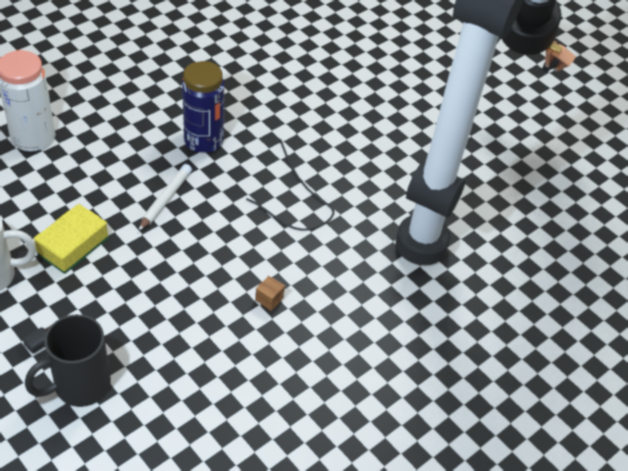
- estimated depth of the charger seen at (35,340): 1.30 meters
- distance from camera to the marker seen at (165,195): 1.48 meters
- lens-to-jar seen at (26,100) distance: 1.45 meters
